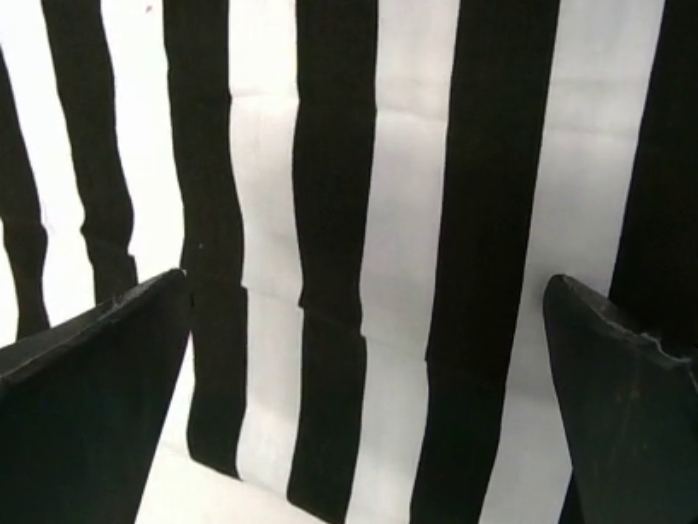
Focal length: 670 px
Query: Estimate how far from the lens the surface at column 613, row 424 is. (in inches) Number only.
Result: 4.1
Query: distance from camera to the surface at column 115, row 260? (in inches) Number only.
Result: 8.3
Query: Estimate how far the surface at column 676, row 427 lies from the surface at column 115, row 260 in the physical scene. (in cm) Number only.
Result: 17.2
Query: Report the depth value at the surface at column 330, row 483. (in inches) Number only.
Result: 8.1
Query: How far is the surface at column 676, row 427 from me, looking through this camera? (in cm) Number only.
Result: 8.2
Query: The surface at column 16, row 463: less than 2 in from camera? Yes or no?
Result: No
